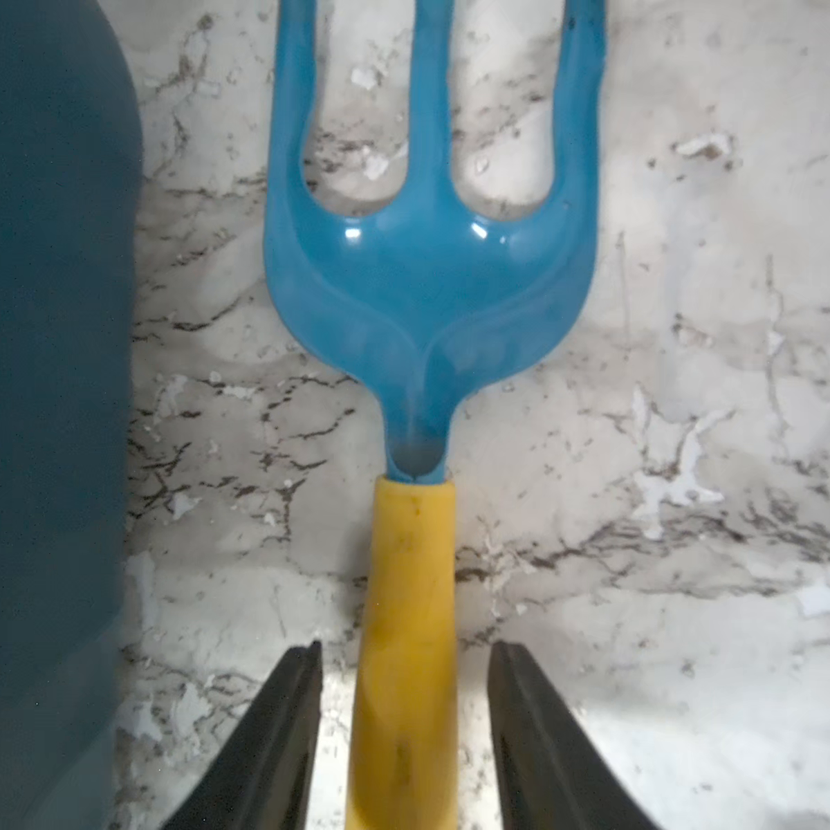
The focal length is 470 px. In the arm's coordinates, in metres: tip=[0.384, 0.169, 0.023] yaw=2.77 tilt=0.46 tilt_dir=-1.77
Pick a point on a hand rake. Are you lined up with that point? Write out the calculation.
Hand rake: pixel (429, 288)
Spot straight below the gripper: (394, 677)
Offset right in the picture ≈ 0.006 m
Offset up in the picture ≈ 0.075 m
Picture right, in the arm's axes = (cos(yaw), sin(yaw)) = (cos(2.77), sin(2.77)) = (-0.932, 0.363)
Picture up, in the arm's axes = (-sin(yaw), cos(yaw)) = (-0.363, -0.932)
Move = offset right × picture right + offset up × picture up = 0.006 × (-0.932, 0.363) + 0.075 × (-0.363, -0.932) = (-0.033, -0.068) m
New position = tip + move = (0.384, 0.169) + (-0.033, -0.068) = (0.351, 0.101) m
Distance to move = √((-0.033)² + (-0.068)²) = 0.076 m
Lined up (within 0.02 m)? 0.076 ≥ 0.02, so no
